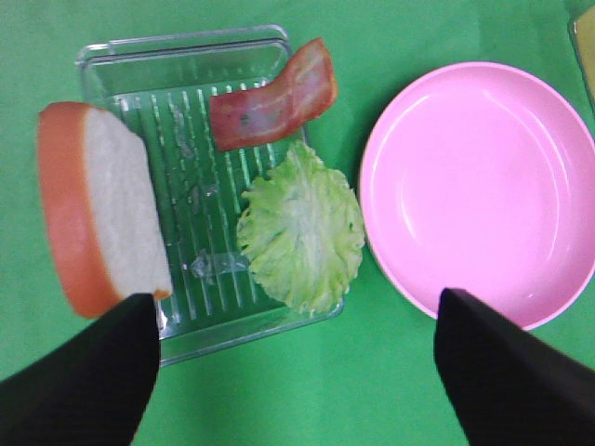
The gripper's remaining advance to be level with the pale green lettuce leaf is 195 millimetres.
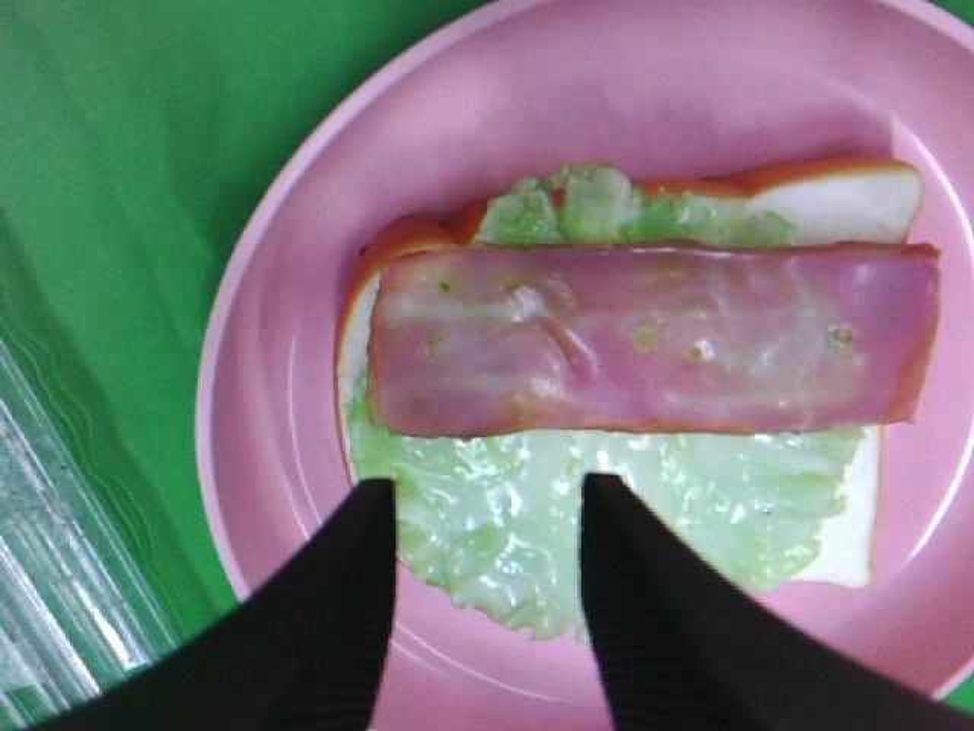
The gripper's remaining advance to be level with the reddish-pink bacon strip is 46 millimetres.
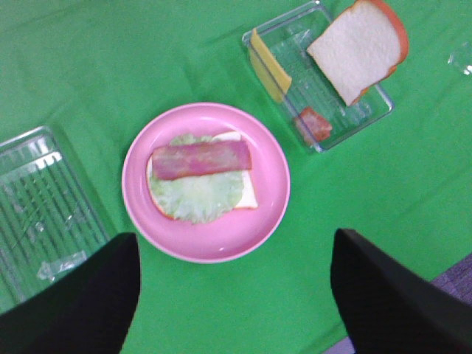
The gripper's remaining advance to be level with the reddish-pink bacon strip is 320 millimetres.
